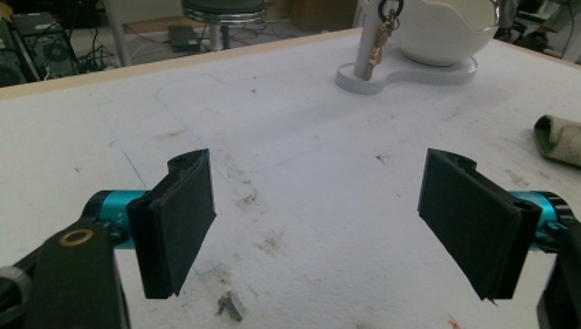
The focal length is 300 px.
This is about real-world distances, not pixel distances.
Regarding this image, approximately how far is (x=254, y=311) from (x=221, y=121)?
17.6cm

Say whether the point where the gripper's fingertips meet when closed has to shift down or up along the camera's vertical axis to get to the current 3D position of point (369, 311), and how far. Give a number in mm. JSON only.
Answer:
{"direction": "down", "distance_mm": 68}

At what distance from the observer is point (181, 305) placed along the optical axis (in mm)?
143

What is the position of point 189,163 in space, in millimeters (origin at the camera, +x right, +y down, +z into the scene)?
(-30, 0, 89)

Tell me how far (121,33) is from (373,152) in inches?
64.44

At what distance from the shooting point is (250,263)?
0.537ft

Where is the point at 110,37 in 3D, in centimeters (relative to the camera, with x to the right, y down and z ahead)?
(-111.9, -78.7, 184.0)

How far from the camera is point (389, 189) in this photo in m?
0.221

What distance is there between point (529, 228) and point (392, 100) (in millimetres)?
292

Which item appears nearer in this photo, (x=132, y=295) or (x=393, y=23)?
(x=132, y=295)

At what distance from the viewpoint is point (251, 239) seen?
0.576 feet

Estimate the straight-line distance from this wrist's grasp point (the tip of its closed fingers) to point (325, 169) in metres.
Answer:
0.122

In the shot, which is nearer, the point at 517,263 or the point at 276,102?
the point at 517,263

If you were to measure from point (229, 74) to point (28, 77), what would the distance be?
51.26 inches

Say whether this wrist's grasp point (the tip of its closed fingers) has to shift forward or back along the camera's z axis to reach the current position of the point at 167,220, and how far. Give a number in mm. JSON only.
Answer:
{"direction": "back", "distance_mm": 42}

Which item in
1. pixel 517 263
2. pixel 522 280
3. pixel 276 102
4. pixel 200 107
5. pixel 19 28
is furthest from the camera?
pixel 19 28

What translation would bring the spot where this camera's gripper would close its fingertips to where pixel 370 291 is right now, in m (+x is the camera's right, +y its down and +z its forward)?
(0.033, 0.062, 0.045)

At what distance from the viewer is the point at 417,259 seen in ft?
0.577

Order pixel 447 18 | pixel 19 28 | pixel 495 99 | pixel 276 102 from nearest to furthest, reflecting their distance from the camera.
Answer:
1. pixel 276 102
2. pixel 447 18
3. pixel 495 99
4. pixel 19 28

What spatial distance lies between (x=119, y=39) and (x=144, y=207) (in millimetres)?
1737

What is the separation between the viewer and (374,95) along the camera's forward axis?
1.129 feet

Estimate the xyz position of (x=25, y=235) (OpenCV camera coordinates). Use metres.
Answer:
(-0.147, 0.040, 0.164)

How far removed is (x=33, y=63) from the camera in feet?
3.973

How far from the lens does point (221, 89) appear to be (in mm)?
319

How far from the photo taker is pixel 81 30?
6.263 ft

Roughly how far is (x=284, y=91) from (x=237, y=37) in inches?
83.84

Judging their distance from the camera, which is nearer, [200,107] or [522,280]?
[522,280]
